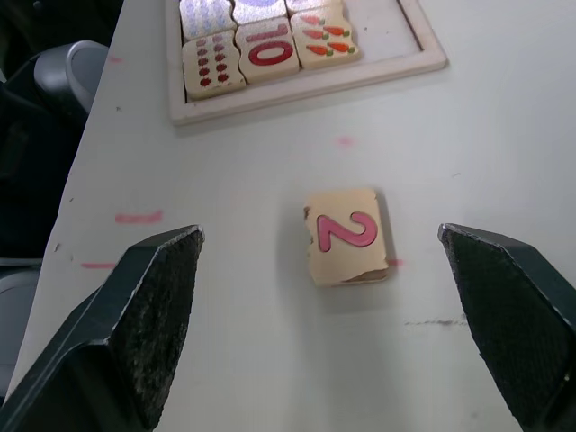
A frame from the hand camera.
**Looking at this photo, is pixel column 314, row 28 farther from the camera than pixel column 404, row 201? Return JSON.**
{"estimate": true}

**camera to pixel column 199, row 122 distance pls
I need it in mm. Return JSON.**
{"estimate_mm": 162}

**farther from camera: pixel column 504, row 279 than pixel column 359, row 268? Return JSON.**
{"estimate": false}

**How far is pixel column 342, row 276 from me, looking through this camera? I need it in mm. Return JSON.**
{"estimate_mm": 123}

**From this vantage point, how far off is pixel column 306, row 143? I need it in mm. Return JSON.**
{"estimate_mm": 151}

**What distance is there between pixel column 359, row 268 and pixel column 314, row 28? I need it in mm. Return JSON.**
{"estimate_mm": 121}

